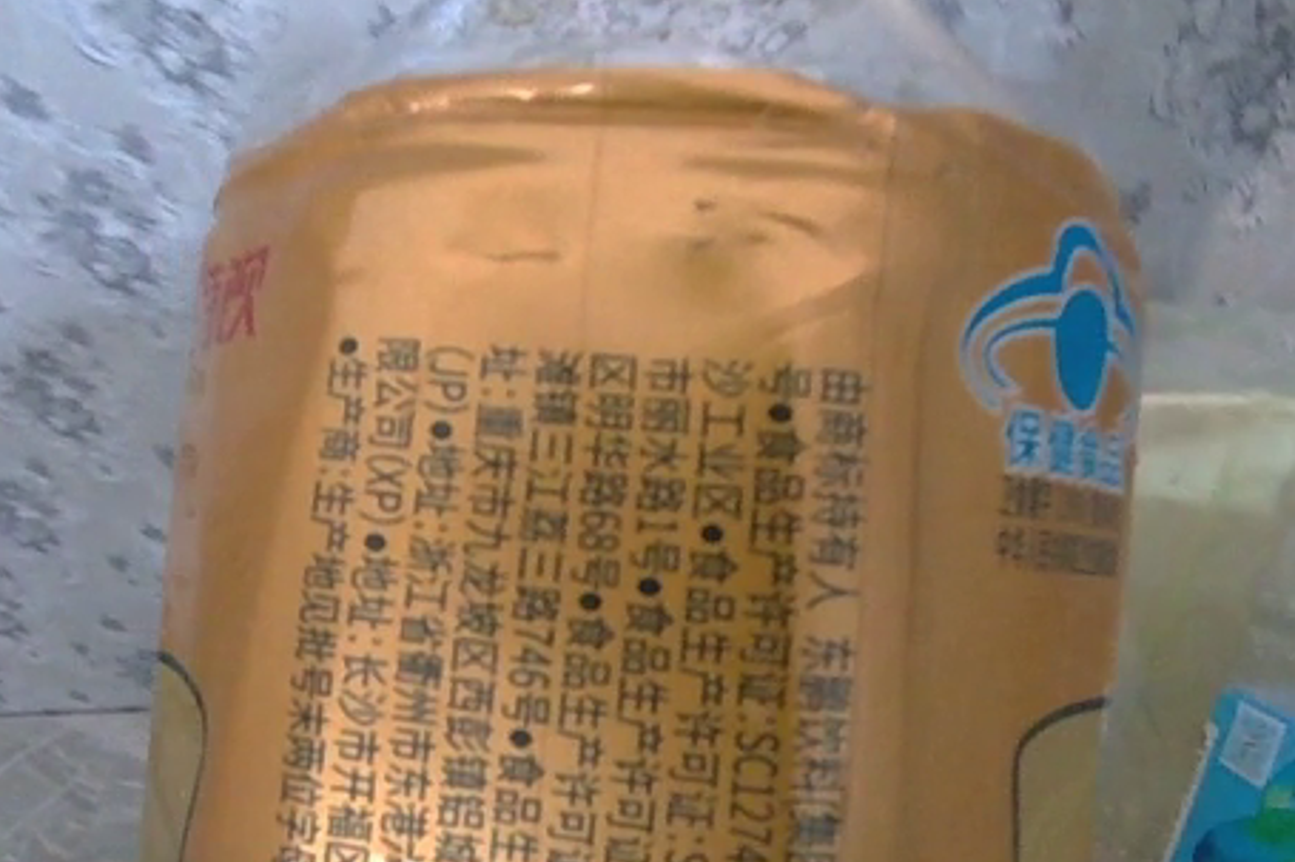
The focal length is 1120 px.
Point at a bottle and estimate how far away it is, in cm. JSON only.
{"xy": [656, 456], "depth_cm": 6.4}
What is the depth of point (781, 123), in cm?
6.5
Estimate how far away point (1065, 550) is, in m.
0.07
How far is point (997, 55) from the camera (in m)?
0.29
